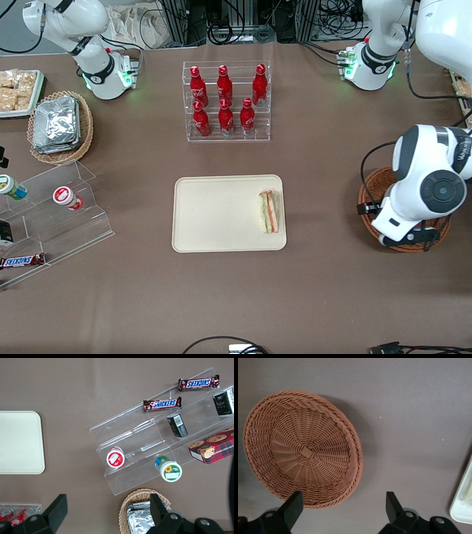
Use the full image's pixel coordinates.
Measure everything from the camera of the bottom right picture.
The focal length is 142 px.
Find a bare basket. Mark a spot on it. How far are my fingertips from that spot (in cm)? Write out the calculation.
Where the fingertips would meet: pixel (345, 493), depth ~ 16.3 cm
Bare basket: pixel (302, 455), depth ~ 36.8 cm
Ahead = object depth - fingertip depth = 36.8 - 16.3 = 20.5 cm
Right of the fingertips ~ -12.7 cm
Down from the fingertips ~ -3.3 cm
Distance = sqrt(ahead**2 + right**2 + down**2) = sqrt(20.5**2 + (-12.7)**2 + (-3.3)**2) = 24.3 cm
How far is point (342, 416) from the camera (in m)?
0.277
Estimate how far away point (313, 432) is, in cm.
34.3
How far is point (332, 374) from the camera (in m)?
0.308
